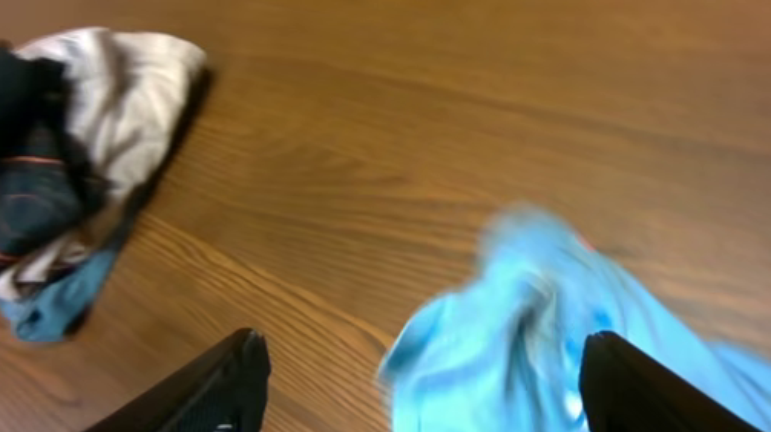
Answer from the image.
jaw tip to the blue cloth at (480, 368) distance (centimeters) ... 23.7
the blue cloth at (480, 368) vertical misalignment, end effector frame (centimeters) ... 17.0 down
